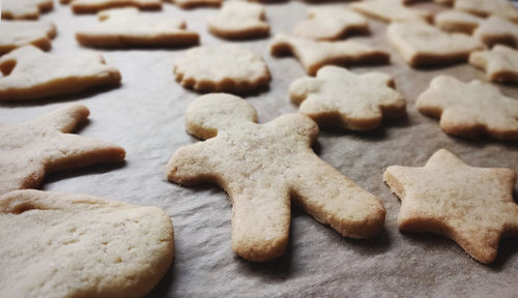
Measure the width of the cookie @ (268, 175) from the image. Use mm.
=> 50
How far does the cookie @ (268, 175) lie from the point of view of this shot (mm)?
=> 211
